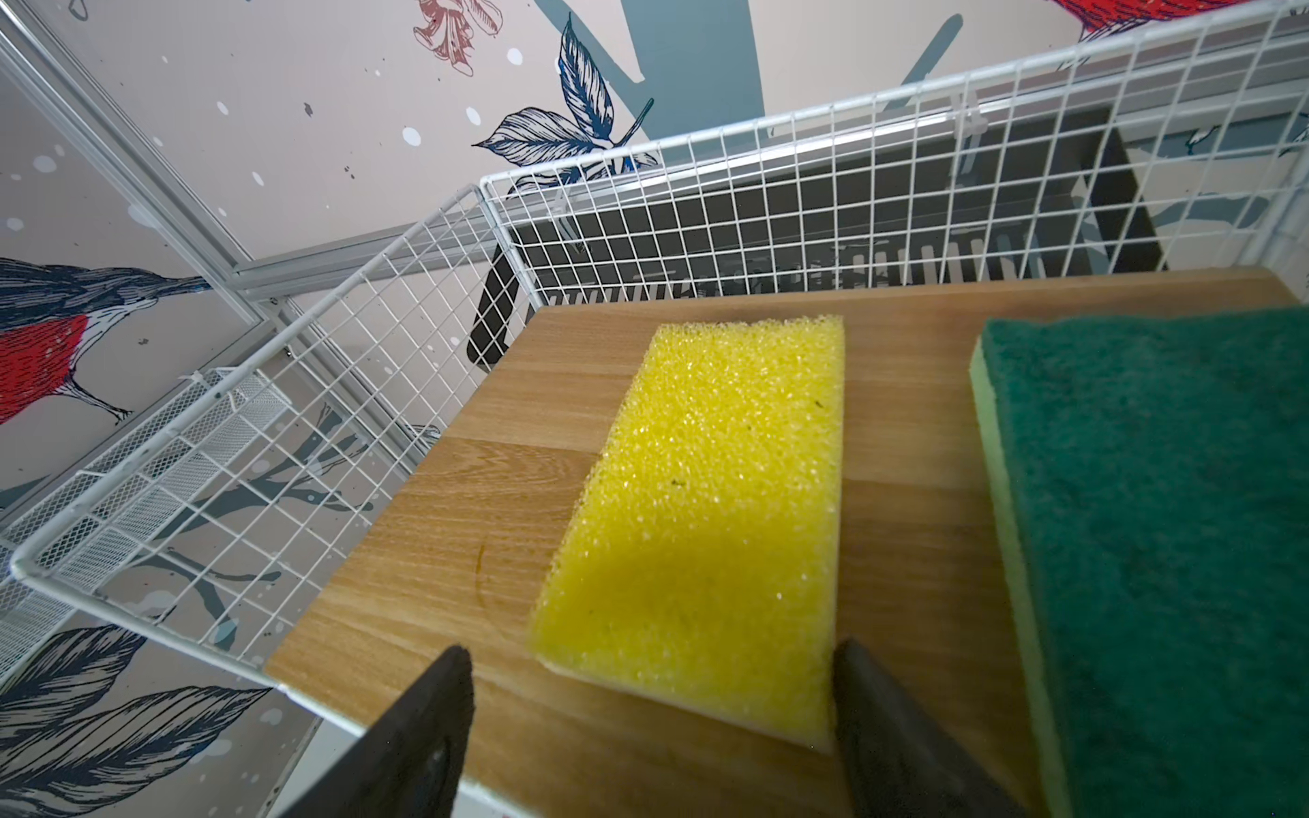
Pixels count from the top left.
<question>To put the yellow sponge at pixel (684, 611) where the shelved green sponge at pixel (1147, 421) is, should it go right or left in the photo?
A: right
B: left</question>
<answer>A</answer>
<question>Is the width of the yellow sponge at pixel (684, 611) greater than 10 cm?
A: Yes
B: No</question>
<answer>B</answer>
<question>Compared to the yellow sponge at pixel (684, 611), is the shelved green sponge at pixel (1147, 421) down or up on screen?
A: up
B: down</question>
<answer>A</answer>
